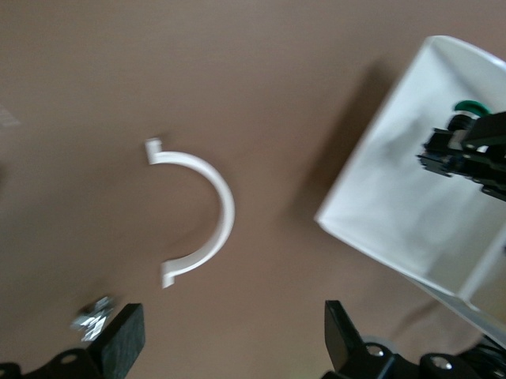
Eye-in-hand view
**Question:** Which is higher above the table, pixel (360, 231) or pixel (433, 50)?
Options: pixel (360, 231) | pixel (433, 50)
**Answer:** pixel (433, 50)

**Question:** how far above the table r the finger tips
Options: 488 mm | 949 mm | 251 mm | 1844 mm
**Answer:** 251 mm

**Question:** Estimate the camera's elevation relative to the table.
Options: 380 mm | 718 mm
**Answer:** 380 mm

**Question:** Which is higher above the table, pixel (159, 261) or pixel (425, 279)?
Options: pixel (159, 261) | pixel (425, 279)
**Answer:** pixel (425, 279)

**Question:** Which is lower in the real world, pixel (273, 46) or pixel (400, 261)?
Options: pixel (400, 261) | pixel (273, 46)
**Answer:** pixel (273, 46)

